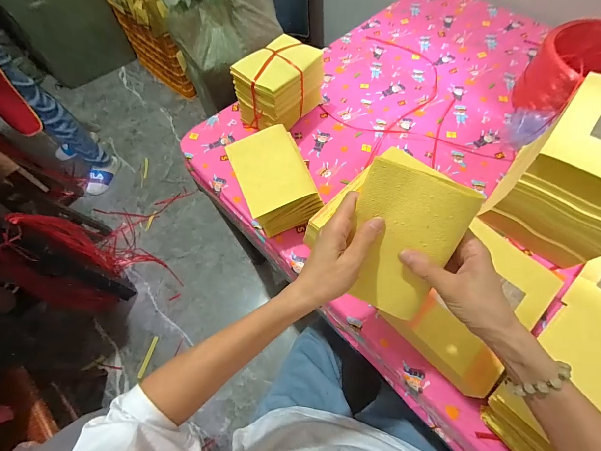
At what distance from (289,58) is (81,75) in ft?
6.085

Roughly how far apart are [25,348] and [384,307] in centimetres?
128.4

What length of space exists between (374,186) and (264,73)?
405 millimetres

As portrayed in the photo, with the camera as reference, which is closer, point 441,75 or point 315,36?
point 441,75

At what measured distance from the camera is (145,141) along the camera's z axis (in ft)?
5.603

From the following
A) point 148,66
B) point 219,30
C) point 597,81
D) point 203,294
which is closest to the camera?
point 597,81

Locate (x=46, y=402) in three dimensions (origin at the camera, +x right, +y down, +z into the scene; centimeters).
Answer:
(-67.2, 46.9, 76.4)

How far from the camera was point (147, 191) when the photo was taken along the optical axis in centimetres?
149.5

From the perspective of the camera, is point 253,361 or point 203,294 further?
point 203,294

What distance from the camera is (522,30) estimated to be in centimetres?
79.7

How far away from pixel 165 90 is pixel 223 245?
3.826 feet

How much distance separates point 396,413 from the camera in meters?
0.612

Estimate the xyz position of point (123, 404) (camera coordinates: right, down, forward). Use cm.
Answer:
(-17.6, 17.7, 28.6)

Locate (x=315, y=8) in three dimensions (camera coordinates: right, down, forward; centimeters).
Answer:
(6.9, -96.2, 127.9)

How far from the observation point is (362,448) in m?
0.503

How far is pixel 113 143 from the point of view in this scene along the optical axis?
63.08 inches

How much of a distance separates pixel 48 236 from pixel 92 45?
1486 millimetres

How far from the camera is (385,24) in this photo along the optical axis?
845 mm

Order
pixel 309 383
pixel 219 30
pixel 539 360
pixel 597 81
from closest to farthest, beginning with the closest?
pixel 539 360 → pixel 597 81 → pixel 309 383 → pixel 219 30

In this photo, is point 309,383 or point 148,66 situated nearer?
point 309,383

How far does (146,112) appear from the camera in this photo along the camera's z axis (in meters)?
1.727

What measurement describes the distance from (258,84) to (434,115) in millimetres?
410

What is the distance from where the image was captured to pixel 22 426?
67.1 centimetres
